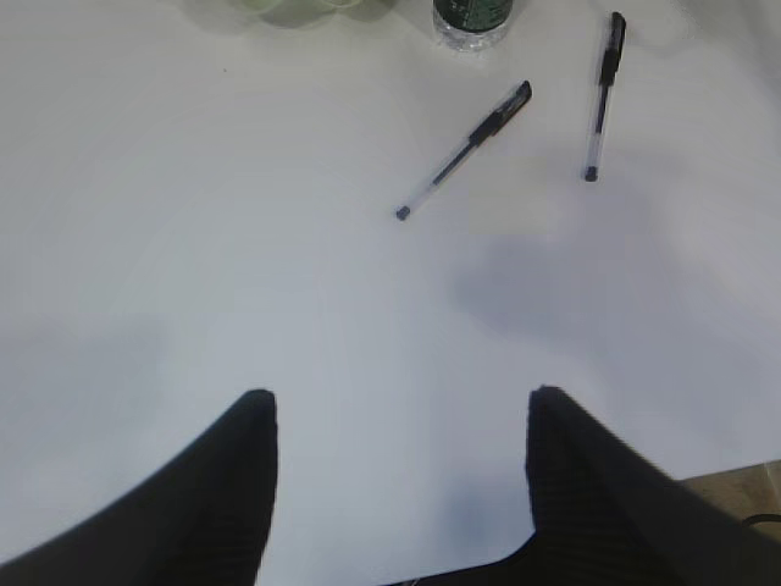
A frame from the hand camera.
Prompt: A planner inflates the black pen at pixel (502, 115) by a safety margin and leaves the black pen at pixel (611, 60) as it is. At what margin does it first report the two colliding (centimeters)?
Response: 5.2 centimetres.

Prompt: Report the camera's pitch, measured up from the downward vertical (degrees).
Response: 15°.

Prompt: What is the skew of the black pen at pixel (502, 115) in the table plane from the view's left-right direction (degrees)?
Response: 46°.

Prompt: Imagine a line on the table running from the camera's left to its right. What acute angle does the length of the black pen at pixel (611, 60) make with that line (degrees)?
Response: 76°.

